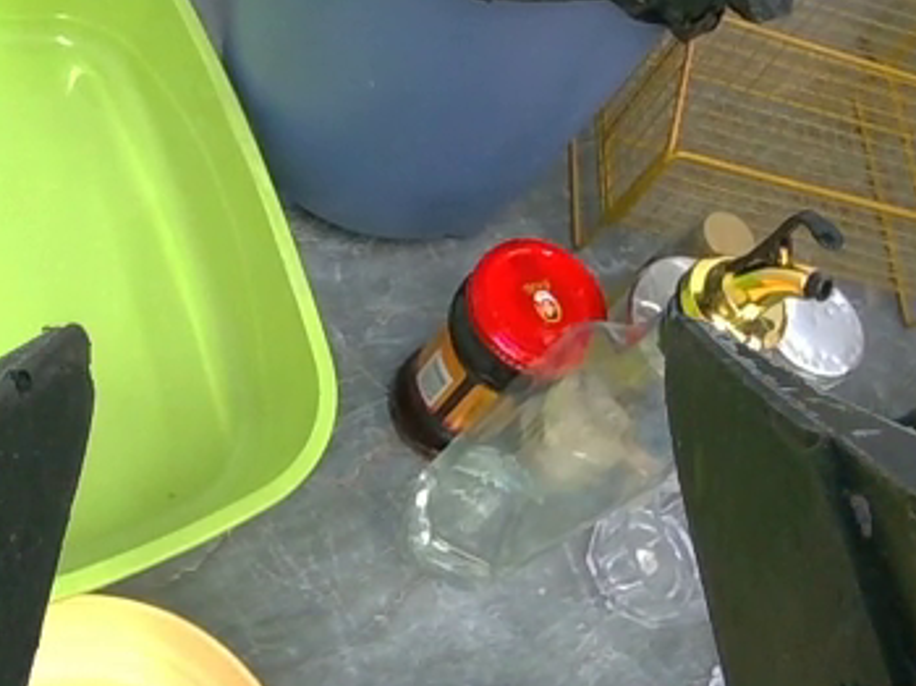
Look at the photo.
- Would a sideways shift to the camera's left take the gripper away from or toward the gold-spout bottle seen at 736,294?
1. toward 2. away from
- 2. away from
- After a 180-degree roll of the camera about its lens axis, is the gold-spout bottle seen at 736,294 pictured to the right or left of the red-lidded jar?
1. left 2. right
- 1. left
